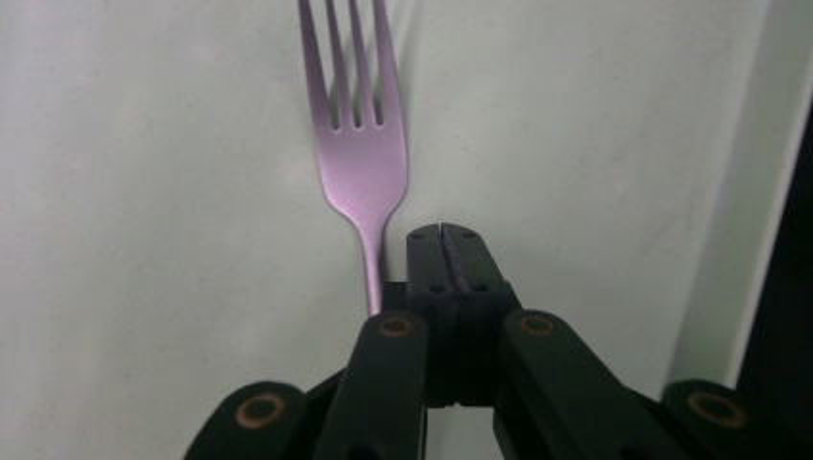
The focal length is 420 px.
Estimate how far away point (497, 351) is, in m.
0.07
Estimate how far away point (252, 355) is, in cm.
10.9
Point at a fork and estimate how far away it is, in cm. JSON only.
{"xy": [359, 138], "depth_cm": 11.3}
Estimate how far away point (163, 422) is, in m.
0.11
